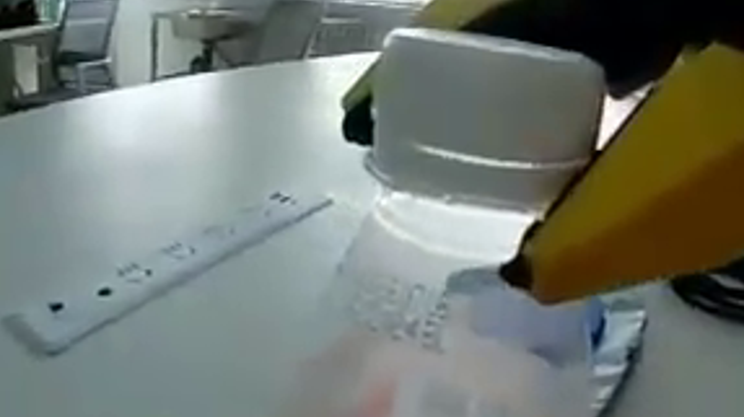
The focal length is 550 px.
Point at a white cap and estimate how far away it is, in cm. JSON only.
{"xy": [483, 117], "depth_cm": 6.3}
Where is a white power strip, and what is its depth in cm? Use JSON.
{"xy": [50, 325], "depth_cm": 25.9}
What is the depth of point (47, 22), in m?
2.690
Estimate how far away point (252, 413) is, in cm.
23.4
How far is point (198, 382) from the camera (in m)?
0.248
